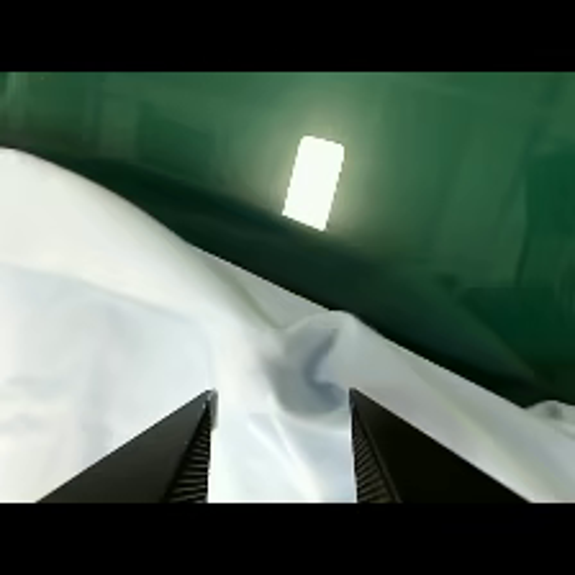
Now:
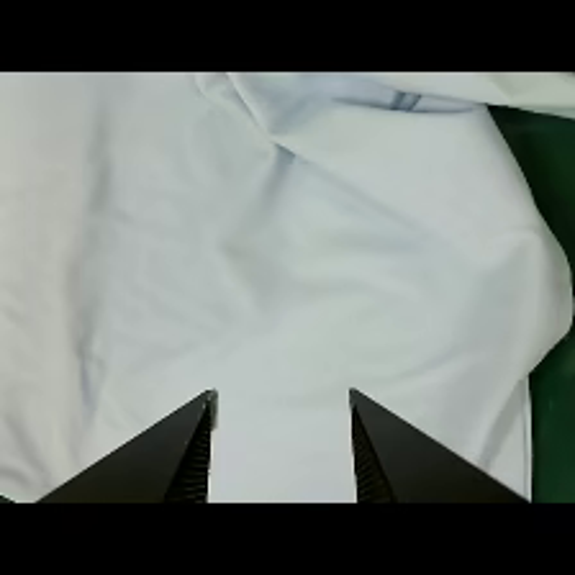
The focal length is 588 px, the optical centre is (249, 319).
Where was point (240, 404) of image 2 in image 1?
out of view
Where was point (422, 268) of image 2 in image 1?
out of view
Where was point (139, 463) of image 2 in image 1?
on the gripper
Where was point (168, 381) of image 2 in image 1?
out of view
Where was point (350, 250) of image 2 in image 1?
out of view
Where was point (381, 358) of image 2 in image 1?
out of view
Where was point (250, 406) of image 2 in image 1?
out of view
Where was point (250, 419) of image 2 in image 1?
out of view
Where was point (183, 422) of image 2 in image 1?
on the gripper
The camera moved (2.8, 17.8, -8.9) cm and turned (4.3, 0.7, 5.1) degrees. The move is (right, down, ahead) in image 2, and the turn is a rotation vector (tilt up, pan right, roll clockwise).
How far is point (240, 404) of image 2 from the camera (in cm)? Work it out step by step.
In image 1: out of view, so can't triangulate
Depth ~ 38.6 cm
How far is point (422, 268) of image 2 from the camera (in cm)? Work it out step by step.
In image 1: out of view, so can't triangulate
Depth ~ 32.3 cm
